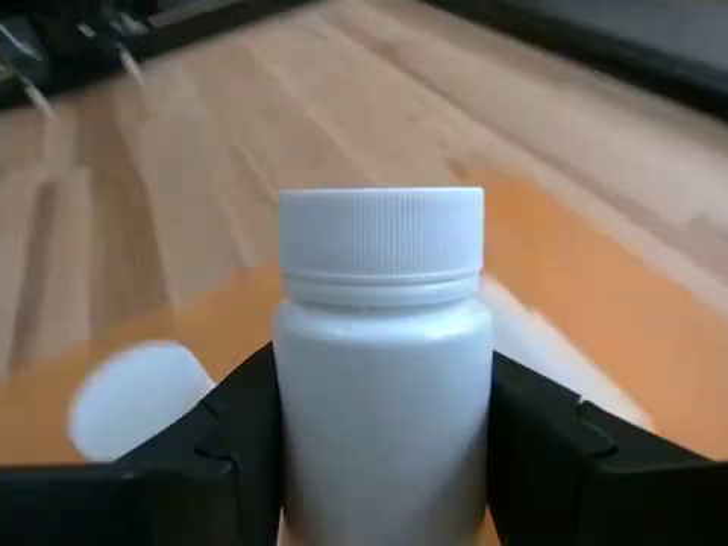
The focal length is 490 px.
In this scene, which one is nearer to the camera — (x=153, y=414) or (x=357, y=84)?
(x=153, y=414)

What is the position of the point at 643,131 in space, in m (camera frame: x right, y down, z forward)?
(0.160, -0.081, 0.291)

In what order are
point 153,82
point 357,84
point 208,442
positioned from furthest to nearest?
point 153,82 → point 357,84 → point 208,442

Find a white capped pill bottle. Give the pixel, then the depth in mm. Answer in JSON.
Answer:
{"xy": [381, 349], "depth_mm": 68}

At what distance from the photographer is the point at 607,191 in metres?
0.258

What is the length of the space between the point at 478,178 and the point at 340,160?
91mm

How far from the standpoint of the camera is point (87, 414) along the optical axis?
0.105m

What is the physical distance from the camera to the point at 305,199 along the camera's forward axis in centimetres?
6.3

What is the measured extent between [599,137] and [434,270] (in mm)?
269

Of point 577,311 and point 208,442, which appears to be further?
point 577,311

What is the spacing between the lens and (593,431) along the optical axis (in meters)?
0.066

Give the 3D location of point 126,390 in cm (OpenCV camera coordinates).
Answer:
(-5.3, 2.6, 10.5)

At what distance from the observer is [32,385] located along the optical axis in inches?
8.73

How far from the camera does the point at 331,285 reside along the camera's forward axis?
0.066 m

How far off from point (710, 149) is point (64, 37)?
0.586 m

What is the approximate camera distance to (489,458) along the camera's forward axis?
8.7 centimetres

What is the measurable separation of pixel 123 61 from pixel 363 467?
0.577 m

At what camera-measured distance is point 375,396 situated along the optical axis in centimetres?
7.0
